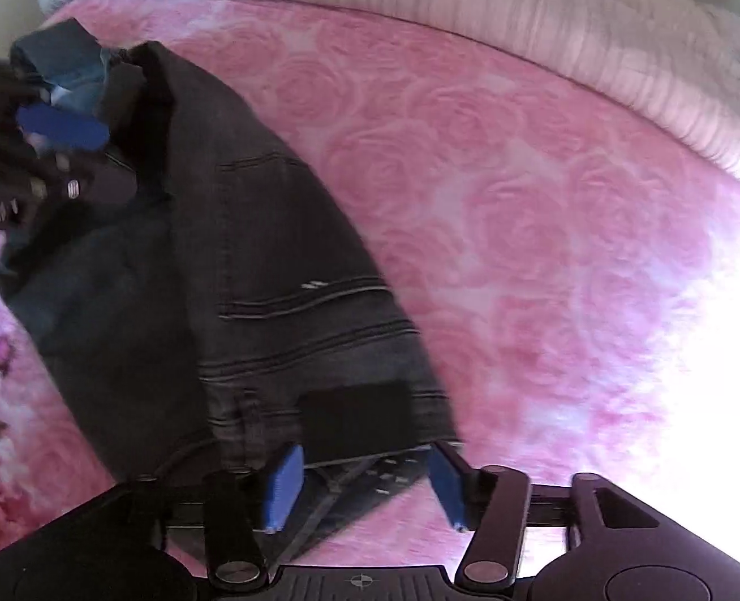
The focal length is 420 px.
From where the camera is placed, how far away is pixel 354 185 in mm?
377

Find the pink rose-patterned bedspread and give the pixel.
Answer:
[532,212]

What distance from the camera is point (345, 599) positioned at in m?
0.049

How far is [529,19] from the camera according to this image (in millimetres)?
448

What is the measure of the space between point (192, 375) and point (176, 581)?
0.228m

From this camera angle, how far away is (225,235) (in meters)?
0.255

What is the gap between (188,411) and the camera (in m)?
0.251

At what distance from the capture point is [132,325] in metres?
0.262

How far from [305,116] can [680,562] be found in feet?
1.420

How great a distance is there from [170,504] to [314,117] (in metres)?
0.393

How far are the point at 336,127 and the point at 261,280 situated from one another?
0.215 metres

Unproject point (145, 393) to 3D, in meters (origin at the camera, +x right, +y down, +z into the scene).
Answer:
(-0.151, 0.059, 0.252)

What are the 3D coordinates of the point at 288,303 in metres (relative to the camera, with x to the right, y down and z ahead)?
(-0.049, 0.001, 0.252)

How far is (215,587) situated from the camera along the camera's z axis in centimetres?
5.0

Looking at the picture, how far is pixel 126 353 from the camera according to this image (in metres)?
0.256
